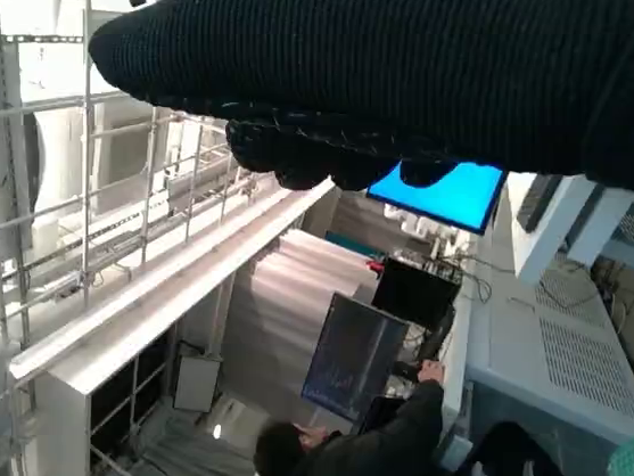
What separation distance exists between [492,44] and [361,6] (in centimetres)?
1.7

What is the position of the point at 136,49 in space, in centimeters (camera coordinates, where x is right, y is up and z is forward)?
(-3.0, 3.2, 7.5)

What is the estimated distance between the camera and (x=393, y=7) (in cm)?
5.9

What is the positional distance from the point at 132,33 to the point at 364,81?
0.042 metres

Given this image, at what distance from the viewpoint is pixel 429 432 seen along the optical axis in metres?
1.162

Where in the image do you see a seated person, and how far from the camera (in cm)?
(361, 458), 113.8 cm

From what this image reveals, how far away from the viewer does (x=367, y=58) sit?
6.1 cm

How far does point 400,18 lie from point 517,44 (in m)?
0.015

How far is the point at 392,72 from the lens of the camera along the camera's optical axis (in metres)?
0.061

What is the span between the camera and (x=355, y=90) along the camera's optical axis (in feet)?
0.207

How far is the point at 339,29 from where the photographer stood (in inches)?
2.38

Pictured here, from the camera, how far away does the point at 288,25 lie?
63 millimetres

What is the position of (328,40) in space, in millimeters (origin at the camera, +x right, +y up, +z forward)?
(1, 27, 61)

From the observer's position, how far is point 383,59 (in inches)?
2.38
